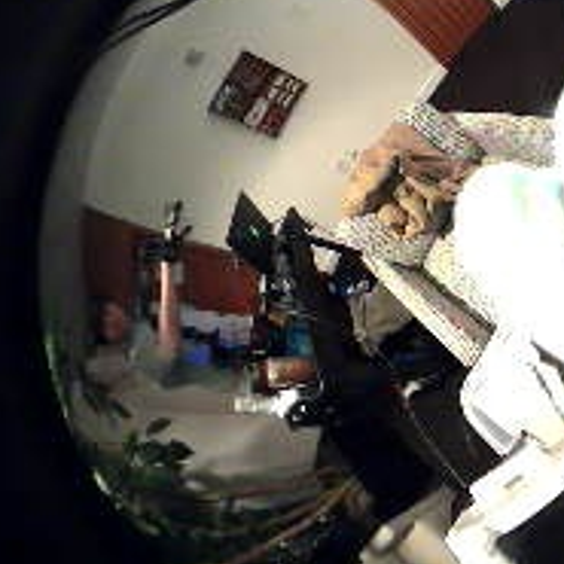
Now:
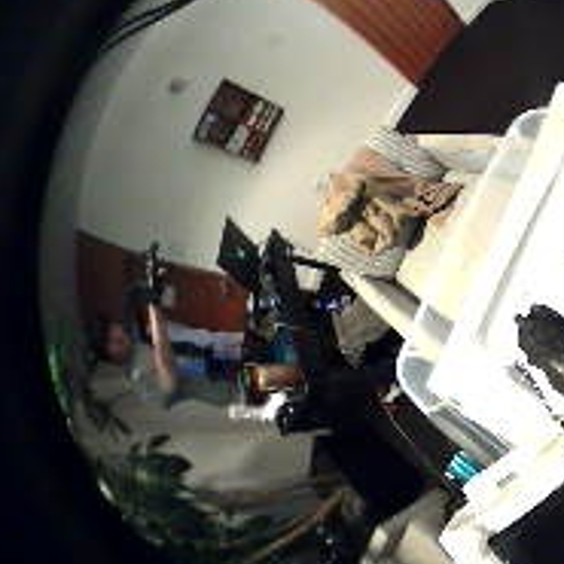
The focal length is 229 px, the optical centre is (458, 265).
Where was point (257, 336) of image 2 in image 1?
[268, 322]
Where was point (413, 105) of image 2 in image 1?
[441, 86]
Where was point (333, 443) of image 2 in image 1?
[341, 435]
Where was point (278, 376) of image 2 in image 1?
[291, 371]
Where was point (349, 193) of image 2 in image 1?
[381, 170]
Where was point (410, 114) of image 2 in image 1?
[438, 95]
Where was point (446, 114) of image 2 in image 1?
[477, 95]
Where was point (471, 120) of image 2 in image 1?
[506, 101]
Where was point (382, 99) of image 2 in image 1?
[409, 79]
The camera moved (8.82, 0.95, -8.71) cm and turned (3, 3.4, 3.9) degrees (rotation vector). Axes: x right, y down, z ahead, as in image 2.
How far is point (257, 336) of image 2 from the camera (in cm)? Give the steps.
Match in image 1: (268, 322)
Lens distortion: too large to triangulate
Depth by eye ≈ 86.5 cm
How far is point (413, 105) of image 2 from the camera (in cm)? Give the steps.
Match in image 1: (441, 86)
Lens distortion: too large to triangulate
Depth by eye ≈ 231.3 cm
